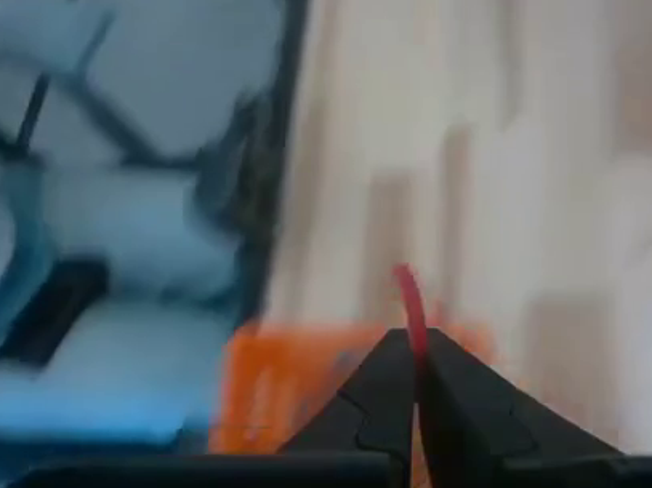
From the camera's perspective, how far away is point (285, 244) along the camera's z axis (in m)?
0.308

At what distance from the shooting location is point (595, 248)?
0.243 m

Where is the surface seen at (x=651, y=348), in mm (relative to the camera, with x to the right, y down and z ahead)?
(145, 46, 219)

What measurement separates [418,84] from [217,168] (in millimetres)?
132

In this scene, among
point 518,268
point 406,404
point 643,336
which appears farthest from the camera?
point 518,268

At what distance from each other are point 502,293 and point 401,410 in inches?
7.82

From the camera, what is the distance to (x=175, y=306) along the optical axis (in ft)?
1.076

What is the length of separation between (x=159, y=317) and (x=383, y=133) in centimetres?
17.8

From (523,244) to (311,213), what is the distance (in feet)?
0.398

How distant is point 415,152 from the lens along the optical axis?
29.9cm

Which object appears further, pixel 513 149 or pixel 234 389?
pixel 513 149

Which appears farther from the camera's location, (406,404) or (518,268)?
(518,268)

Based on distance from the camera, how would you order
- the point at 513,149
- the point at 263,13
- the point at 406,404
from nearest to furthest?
the point at 406,404 < the point at 513,149 < the point at 263,13

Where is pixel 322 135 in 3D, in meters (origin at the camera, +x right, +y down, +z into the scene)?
(-0.001, -0.068, 0.328)

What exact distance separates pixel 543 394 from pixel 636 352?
45 millimetres

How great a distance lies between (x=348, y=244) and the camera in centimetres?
29.3

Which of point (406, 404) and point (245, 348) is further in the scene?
point (245, 348)

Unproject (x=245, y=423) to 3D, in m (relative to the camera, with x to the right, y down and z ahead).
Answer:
(-0.036, 0.082, 0.239)

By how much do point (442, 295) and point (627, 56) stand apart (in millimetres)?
164

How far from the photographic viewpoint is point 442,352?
0.297 feet

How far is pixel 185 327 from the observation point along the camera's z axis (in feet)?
1.049

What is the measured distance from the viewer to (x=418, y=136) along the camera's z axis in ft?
0.990

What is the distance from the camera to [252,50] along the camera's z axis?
377 millimetres
